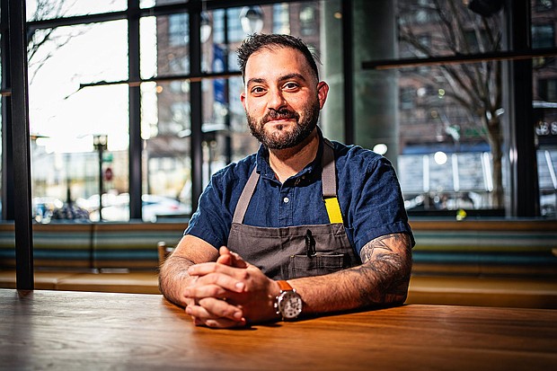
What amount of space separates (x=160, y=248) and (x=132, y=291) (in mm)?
1052

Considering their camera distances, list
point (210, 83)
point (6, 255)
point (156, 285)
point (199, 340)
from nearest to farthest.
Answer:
point (199, 340) < point (156, 285) < point (6, 255) < point (210, 83)

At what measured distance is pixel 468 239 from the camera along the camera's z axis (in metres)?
4.37

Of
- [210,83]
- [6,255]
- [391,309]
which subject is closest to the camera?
[391,309]

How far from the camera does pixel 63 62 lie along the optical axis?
6094 mm

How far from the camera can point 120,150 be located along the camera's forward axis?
6105 mm

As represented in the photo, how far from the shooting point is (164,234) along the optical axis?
4.95m

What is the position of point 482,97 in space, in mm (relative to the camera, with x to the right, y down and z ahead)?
(1914, -825, 5777)

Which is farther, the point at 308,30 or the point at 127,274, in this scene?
the point at 308,30

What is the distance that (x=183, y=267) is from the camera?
1689mm

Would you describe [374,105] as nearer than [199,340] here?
No

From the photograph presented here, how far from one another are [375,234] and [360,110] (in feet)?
14.1

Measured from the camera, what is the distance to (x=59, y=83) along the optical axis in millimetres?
6051

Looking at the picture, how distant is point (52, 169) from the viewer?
6484 millimetres

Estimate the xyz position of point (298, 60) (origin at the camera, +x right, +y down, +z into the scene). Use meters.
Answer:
(0.06, -0.37, 1.83)

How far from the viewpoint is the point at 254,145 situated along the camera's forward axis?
24.8 ft

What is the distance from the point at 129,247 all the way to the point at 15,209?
3541 millimetres

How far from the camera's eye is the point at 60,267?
17.0ft

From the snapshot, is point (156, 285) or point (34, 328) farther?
point (156, 285)

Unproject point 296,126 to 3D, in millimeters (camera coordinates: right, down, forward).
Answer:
(54, -175, 1820)

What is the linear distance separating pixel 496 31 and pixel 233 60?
3.43 meters

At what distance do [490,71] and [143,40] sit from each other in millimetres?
3331

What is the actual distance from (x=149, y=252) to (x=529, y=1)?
374cm
